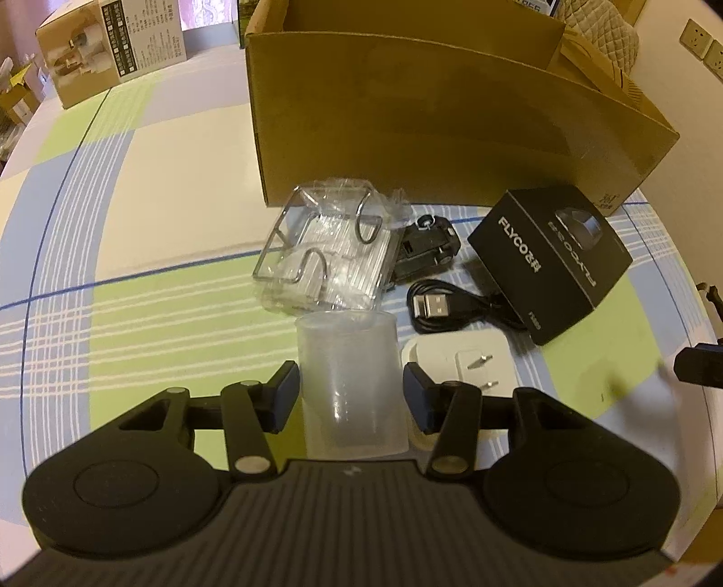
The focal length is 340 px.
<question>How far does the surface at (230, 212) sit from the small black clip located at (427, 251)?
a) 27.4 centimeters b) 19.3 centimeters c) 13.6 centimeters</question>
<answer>c)</answer>
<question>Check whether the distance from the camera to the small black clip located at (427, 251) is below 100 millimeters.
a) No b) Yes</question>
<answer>a)</answer>
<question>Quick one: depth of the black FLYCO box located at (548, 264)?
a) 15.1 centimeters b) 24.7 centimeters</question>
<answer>a)</answer>
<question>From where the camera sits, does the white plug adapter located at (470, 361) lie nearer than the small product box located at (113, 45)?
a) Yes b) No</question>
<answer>a)</answer>
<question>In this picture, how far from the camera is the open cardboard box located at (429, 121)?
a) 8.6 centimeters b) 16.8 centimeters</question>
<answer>b)</answer>
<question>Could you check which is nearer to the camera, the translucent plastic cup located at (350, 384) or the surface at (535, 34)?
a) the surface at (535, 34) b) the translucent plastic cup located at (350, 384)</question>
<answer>b)</answer>
